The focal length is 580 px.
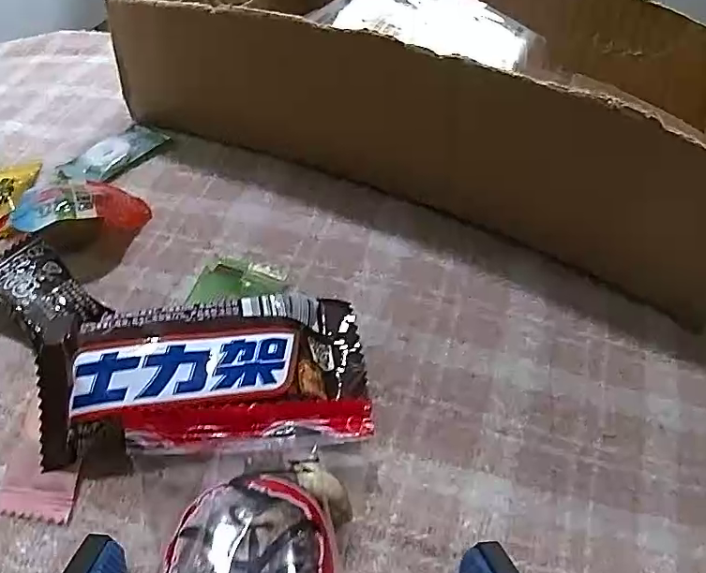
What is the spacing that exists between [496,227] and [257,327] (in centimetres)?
9.5

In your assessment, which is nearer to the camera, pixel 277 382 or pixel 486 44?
pixel 277 382

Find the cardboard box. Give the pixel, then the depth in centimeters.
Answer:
(433,124), 17.5 centimeters

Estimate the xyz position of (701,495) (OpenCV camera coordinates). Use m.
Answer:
(0.099, 0.052, 0.131)

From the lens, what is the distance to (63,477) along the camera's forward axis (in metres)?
0.122

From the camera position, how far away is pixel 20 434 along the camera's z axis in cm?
13.1

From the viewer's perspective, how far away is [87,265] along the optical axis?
17.9 centimetres

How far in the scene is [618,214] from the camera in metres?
0.163

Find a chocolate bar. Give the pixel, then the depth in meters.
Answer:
(210,377), 0.128 meters

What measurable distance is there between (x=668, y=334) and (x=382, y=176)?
11.2cm

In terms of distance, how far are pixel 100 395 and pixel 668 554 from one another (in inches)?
5.68

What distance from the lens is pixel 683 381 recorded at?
15.9 centimetres

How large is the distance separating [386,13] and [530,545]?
20.1 centimetres

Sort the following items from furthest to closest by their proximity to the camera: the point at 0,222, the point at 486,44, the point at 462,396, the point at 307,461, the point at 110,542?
the point at 486,44, the point at 0,222, the point at 462,396, the point at 307,461, the point at 110,542

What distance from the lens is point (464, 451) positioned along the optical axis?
139 mm

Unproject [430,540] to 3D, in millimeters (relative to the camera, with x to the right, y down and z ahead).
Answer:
(19, 56, 120)

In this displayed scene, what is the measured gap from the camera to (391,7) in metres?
0.224

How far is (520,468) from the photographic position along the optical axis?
136 millimetres

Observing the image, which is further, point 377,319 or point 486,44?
point 486,44
